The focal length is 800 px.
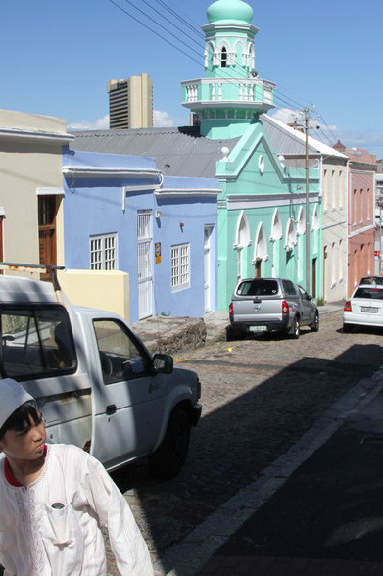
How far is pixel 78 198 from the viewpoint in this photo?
16.4 meters

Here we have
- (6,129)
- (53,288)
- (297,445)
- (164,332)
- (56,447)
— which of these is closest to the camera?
(56,447)

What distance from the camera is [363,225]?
169 feet

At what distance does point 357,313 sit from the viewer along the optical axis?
21.9 meters

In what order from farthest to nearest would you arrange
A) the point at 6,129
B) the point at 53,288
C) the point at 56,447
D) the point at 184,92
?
the point at 184,92
the point at 6,129
the point at 53,288
the point at 56,447

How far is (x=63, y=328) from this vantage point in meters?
6.28

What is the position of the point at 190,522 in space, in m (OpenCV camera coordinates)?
(-0.01, 2.00, 6.89)

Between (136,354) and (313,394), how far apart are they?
5.75 metres

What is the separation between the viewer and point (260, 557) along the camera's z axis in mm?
5984

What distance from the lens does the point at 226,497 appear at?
755 cm

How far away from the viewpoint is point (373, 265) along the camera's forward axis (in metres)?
56.0

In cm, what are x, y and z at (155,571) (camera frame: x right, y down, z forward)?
(-26, 204, 583)

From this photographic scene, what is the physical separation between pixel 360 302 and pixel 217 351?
238 inches

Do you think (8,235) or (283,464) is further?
(8,235)

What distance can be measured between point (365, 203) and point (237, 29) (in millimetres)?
22459

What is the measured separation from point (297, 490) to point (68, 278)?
305 inches

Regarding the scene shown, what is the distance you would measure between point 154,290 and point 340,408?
10.1 metres

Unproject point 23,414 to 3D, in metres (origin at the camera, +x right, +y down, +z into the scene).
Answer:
(-0.69, 0.52, 3.31)

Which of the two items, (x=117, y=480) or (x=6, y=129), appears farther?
(x=6, y=129)

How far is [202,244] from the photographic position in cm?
2451

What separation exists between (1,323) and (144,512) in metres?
2.43

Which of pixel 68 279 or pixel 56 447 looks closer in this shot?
pixel 56 447

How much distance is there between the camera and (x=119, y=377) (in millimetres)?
7000
